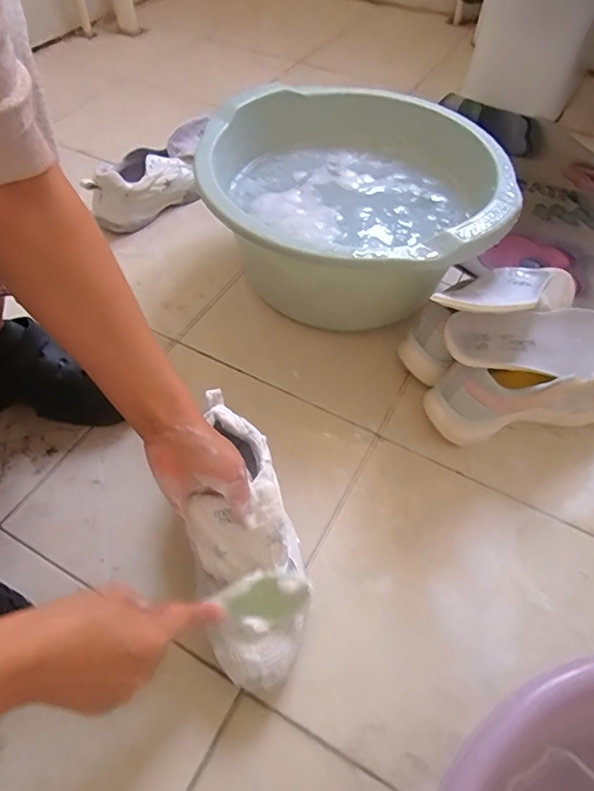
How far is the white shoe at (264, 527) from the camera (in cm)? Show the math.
Edge pixels: (211, 389), (272, 688)
Real size across the view: about 28.0 cm
Size in pixels = sqrt((272 - 211)^2 + (688 - 389)^2) = 305 px
Focal length: about 490 px
Distance from the camera = focal length * real size / size in pixels = 490 * 28.0 / 305 = 45.0 cm
